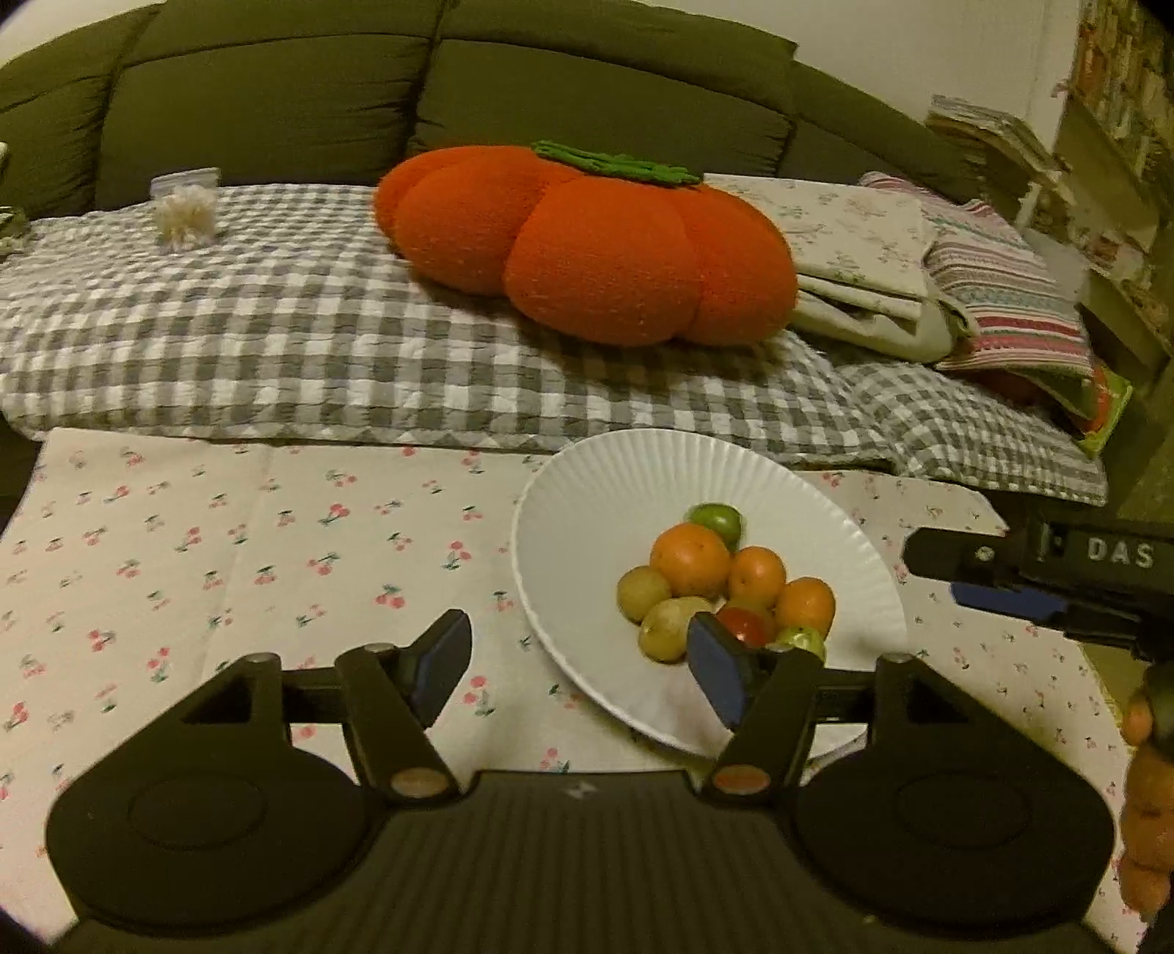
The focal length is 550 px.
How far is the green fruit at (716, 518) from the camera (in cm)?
31.7
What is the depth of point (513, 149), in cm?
39.2
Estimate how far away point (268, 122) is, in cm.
57.4
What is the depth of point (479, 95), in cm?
65.1
